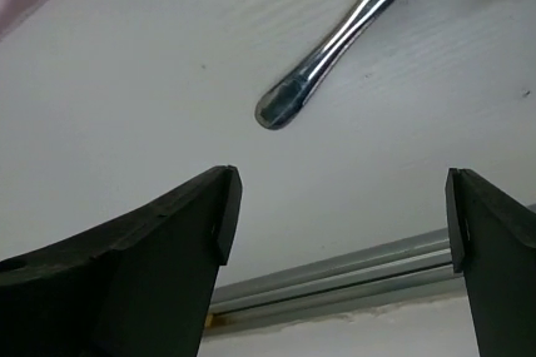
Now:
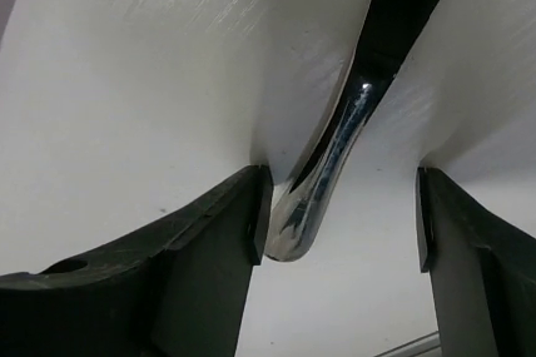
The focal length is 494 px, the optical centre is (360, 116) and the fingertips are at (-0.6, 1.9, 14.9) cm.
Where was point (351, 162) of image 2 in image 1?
[347, 55]
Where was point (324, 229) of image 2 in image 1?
[308, 113]
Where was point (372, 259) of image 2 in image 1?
[335, 155]
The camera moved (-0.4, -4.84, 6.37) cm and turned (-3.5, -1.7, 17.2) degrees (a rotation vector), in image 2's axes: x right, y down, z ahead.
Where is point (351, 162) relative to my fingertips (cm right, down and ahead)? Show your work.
Same point in image 1: (347, 55)
Lens distortion: small
Without the rotation = (347, 55) rotated by (3.5, 1.7, -17.2) degrees = (339, 29)
Disparity in y = 29 - 162 = -133 px
Pixels from centre = 29 - 116 = -87 px
Depth = (focal length × move down - pixels from centre × move ahead) / disparity = (494 × (-4.84) - (-87) × 6.37) / (-133) = (-2390.96 - (-554.19)) / (-133) = -1836.77 / (-133) = 13.8 cm
Right of the camera = (x - centre x) × depth / focal length = (351 - 360) × 13.8 / 494 = -0.3 cm
Down from the camera = (y - centre y) × depth / focal length = (162 - 116) × 13.8 / 494 = 1.3 cm
Offset = (right, down, depth) - fingertips = (-0.3, 1.3, 13.8) - (-0.6, 1.9, 14.9) = (0.3, -0.6, -1.1) cm
Would closing now pinch that exact spot? maybe
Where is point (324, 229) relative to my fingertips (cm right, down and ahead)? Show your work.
Same point in image 1: (308, 113)
Lens distortion: small
Without the rotation = (308, 113) rotated by (3.5, 1.7, -17.2) degrees = (319, 97)
Disparity in y = 97 - 229 = -132 px
Pixels from centre = 97 - 116 = -19 px
Depth = (focal length × move down - pixels from centre × move ahead) / disparity = (494 × (-4.84) - (-19) × 6.37) / (-132) = (-2390.96 - (-121.03)) / (-132) = -2269.93 / (-132) = 17.2 cm
Right of the camera = (x - centre x) × depth / focal length = (324 - 360) × 17.2 / 494 = -1.3 cm
Down from the camera = (y - centre y) × depth / focal length = (229 - 116) × 17.2 / 494 = 3.9 cm
Offset = (right, down, depth) - fingertips = (-1.3, 3.9, 17.2) - (-0.6, 1.9, 14.9) = (-0.7, 2.0, 2.3) cm
Would closing now pinch that exact spot? no
